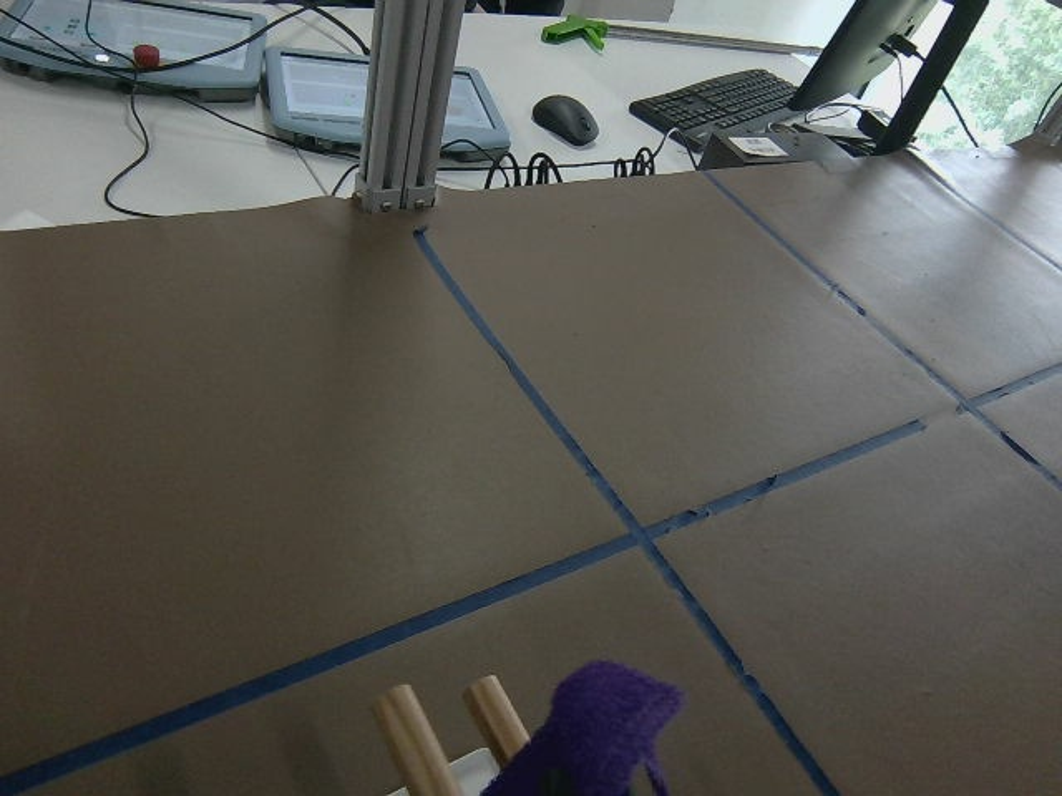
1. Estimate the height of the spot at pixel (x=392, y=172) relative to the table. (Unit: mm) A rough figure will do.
45
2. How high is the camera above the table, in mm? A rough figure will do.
388
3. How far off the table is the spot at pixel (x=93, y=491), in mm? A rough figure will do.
0
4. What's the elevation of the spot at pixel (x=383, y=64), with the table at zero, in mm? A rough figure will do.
136
